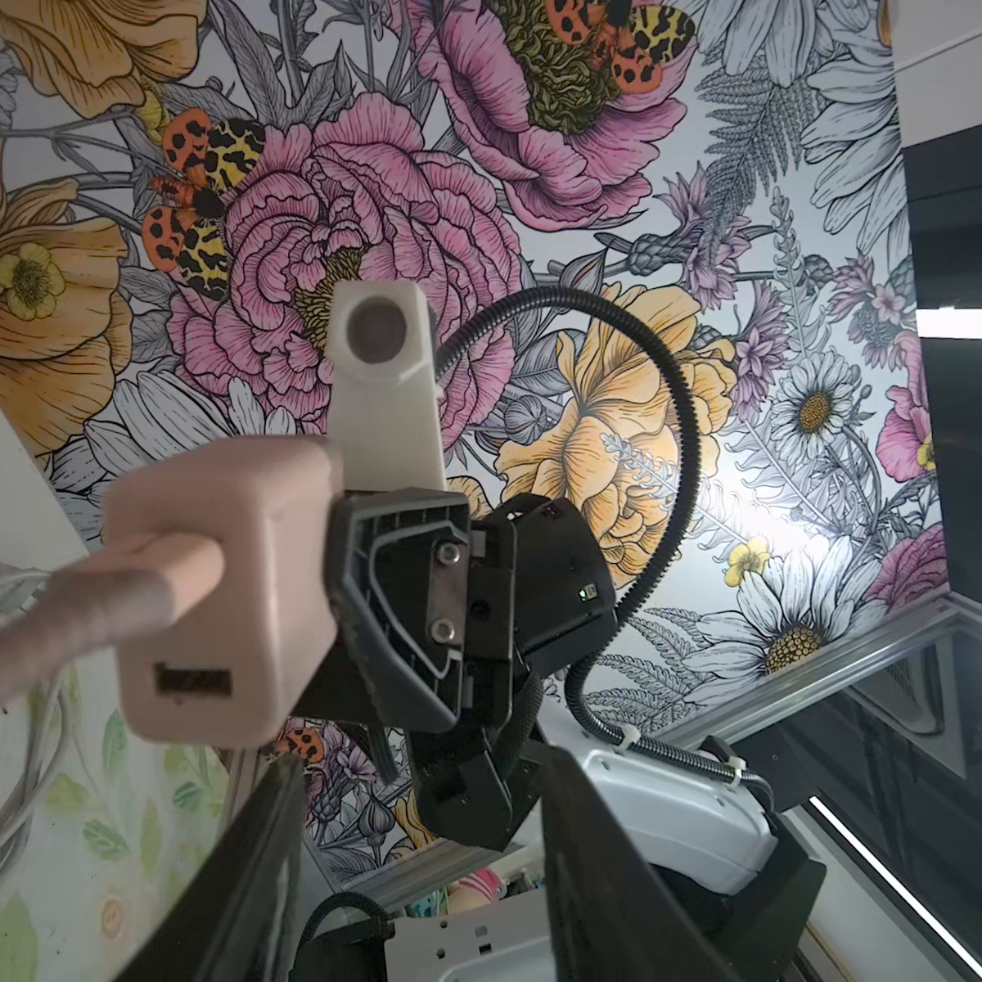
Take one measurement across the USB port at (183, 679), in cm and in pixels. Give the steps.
Physical size: about 1.1 cm
Edge pixels: (156, 678), (231, 681)
Size in the image = sqrt((231 - 156)^2 + (681 - 678)^2) = 75 px
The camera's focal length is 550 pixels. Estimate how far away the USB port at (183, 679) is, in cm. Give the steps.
Depth = focal length * physical size / size in the image = 550 * 1.1 / 75 = 8.1 cm
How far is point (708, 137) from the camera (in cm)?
57.1
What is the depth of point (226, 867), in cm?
6.9
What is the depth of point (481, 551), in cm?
18.9
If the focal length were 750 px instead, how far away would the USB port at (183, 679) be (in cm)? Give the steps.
Depth = focal length * physical size / size in the image = 750 * 1.1 / 75 = 11.0 cm
